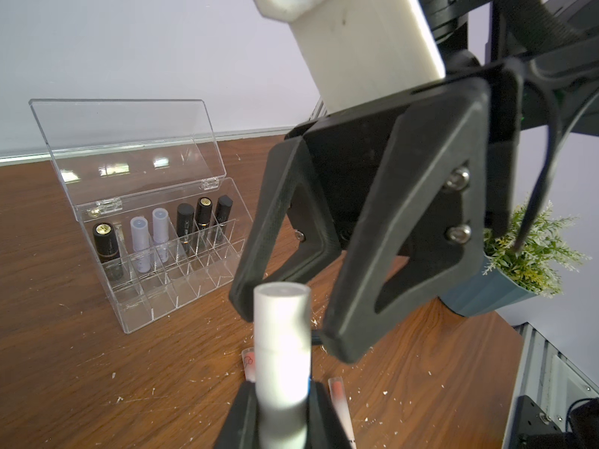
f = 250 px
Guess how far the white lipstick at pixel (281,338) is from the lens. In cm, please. Around 7.1 cm.
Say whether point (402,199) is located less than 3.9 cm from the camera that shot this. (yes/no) No.
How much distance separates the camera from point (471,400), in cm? Around 39.6 cm.
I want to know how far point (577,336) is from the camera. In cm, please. Around 53.5 cm.
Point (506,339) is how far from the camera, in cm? Around 52.6 cm.
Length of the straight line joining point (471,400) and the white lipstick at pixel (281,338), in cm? Around 48.0 cm.
